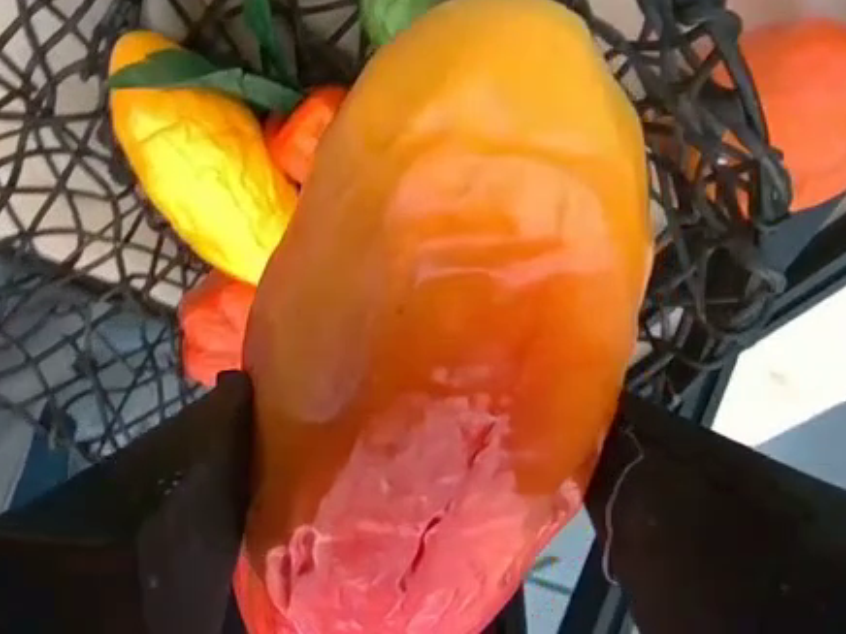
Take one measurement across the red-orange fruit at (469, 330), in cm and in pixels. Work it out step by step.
Actual size: about 5.3 cm
Endpoints: (259, 287), (627, 363)
Size in the image = sqrt((627 - 259)^2 + (363 - 287)^2) = 376 px
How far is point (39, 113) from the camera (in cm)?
27.7
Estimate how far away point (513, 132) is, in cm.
7.7
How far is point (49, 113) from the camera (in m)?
0.279
